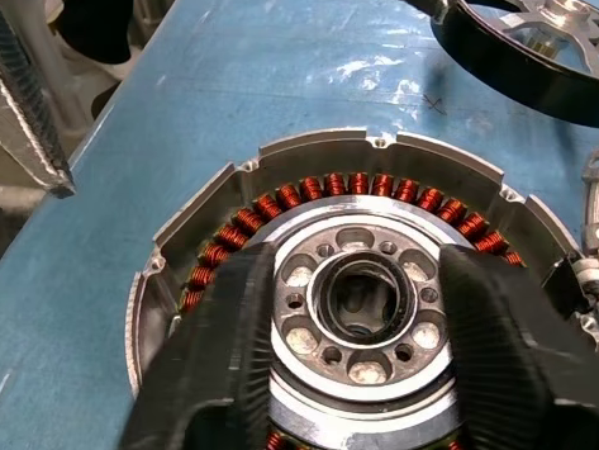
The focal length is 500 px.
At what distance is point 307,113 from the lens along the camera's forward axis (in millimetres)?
182

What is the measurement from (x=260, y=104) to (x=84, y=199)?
0.229 feet

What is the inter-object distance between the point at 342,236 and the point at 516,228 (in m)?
0.04

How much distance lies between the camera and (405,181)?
123 millimetres

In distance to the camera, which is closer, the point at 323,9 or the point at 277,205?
the point at 277,205

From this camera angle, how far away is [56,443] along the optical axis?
11.7 centimetres

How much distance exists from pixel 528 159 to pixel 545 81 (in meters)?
0.03

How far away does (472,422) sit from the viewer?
0.08 meters

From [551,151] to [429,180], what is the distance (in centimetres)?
6.9

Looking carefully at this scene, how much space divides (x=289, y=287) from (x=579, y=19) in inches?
6.01

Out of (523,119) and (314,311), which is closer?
(314,311)

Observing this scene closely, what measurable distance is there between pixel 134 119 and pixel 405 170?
104 millimetres

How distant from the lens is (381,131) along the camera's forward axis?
0.581 feet

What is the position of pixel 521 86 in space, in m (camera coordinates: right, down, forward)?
(0.072, -0.045, 0.162)

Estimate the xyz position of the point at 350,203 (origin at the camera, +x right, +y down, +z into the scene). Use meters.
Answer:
(0.012, -0.005, 0.118)

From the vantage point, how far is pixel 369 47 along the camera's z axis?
0.21 meters

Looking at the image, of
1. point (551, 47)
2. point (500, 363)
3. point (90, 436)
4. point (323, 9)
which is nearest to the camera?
point (500, 363)

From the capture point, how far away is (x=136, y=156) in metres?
0.17

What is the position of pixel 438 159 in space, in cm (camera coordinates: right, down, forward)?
(3.4, -1.6, 12.3)

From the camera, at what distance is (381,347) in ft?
0.31

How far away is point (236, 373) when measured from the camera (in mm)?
61

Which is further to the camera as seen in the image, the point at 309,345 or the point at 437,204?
the point at 437,204

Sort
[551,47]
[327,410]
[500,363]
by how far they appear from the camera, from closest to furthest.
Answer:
[500,363]
[327,410]
[551,47]
